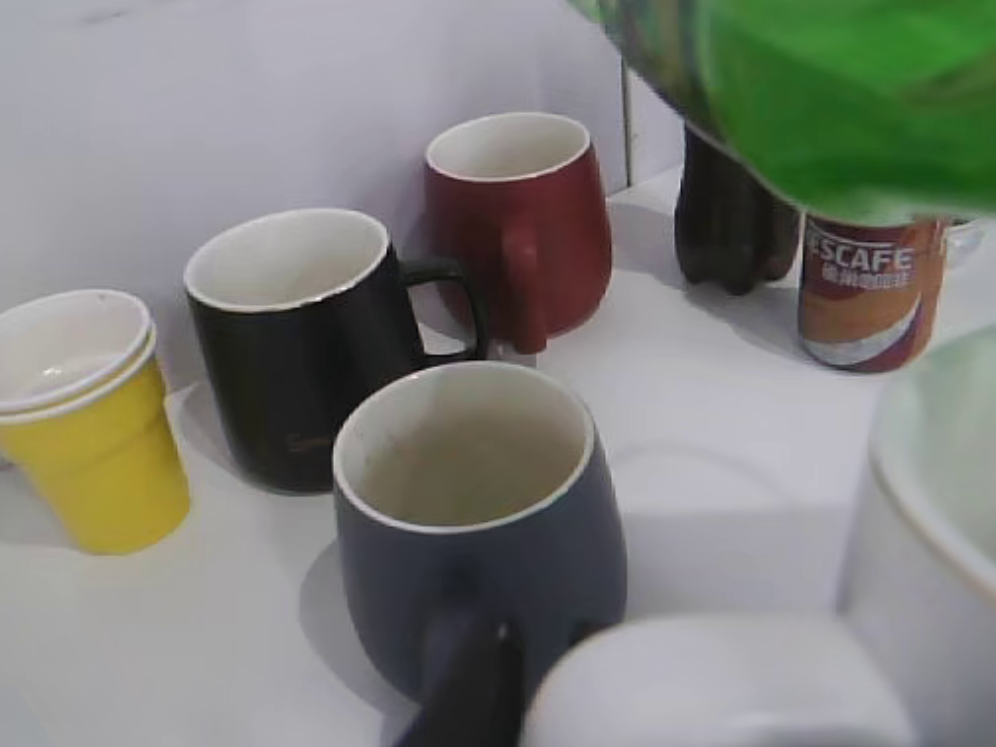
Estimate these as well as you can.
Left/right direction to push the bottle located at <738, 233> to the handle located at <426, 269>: left.
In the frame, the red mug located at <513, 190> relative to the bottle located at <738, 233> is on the left.
